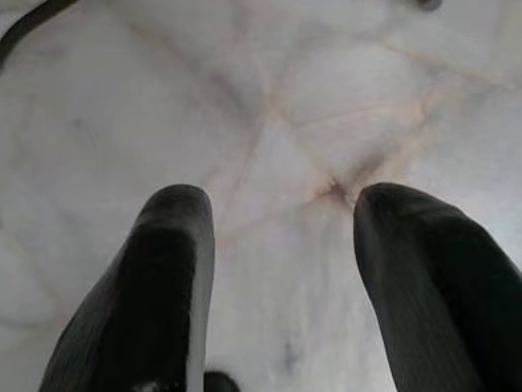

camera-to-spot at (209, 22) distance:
77 cm
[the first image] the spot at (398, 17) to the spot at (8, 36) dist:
55 cm
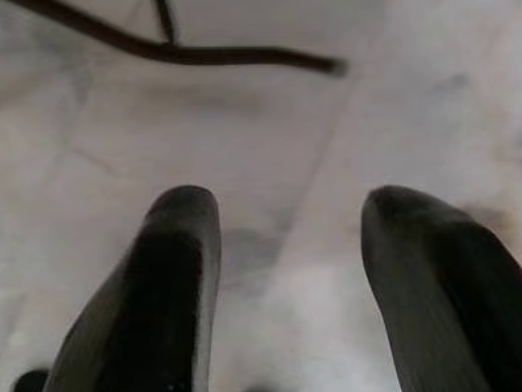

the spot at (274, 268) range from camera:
67 cm
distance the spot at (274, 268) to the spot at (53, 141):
35 cm
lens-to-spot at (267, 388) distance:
64 cm
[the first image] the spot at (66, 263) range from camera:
68 cm
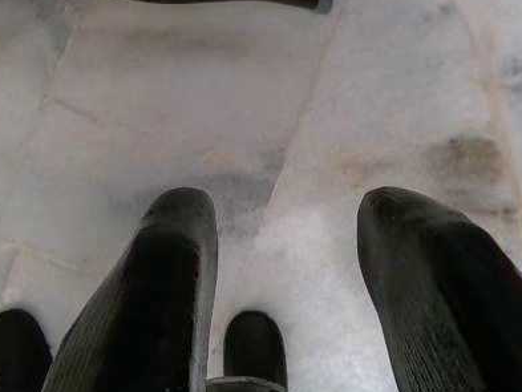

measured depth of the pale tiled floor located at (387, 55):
69 cm
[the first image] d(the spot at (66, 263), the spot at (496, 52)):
65 cm
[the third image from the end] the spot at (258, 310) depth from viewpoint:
67 cm
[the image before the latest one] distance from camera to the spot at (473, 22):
75 cm
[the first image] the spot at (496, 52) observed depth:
76 cm
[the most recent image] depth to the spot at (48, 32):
69 cm
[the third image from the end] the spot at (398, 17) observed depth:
77 cm
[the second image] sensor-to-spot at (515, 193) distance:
69 cm
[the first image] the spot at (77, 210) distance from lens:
70 cm
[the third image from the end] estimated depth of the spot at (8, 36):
70 cm
